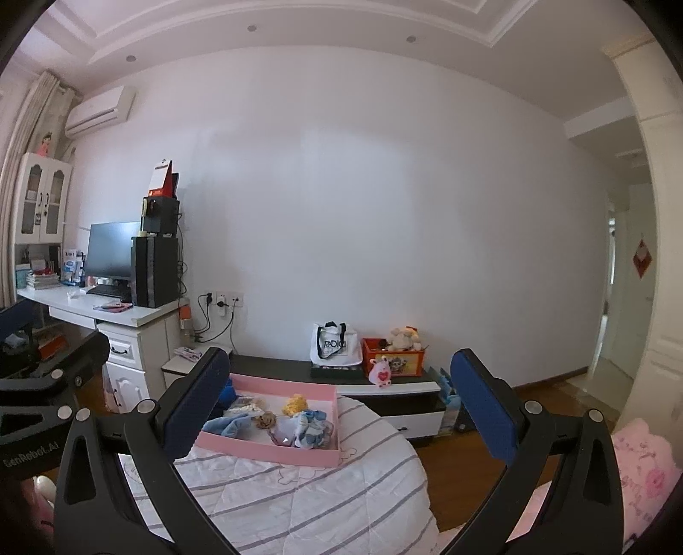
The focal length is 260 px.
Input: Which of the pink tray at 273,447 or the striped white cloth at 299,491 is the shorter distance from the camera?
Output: the striped white cloth
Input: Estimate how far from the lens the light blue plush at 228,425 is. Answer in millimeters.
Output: 389 mm
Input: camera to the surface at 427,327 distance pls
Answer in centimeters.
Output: 162.8 cm
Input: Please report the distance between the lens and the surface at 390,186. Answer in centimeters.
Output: 152.3 cm
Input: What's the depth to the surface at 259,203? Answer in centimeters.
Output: 147.1 cm
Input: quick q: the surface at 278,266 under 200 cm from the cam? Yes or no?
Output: yes
